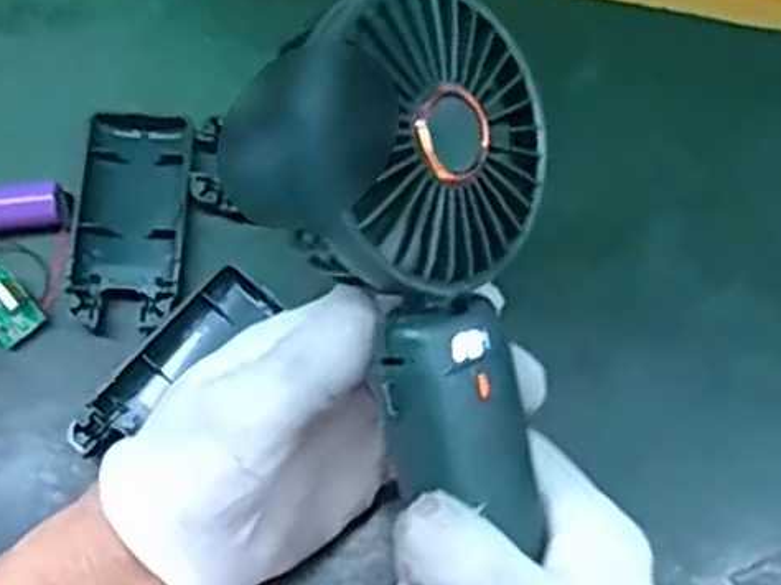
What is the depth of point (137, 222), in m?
0.41
